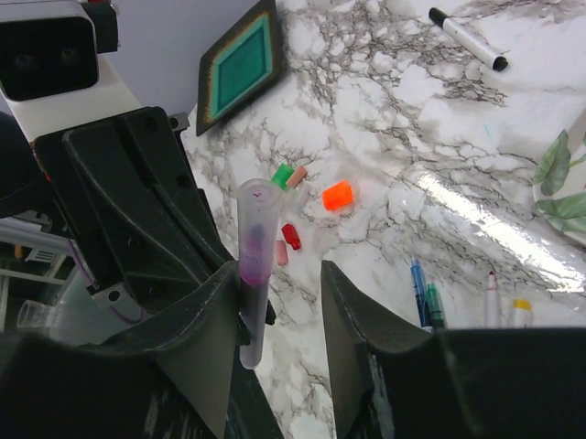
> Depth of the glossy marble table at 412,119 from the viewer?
Depth: 377 millimetres.
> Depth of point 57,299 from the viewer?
Depth: 927 millimetres.
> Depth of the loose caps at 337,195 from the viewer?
Depth: 395 millimetres.
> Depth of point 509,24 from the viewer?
Depth: 337 millimetres.
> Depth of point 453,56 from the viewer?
Depth: 367 millimetres.
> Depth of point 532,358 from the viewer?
Depth: 32 millimetres.
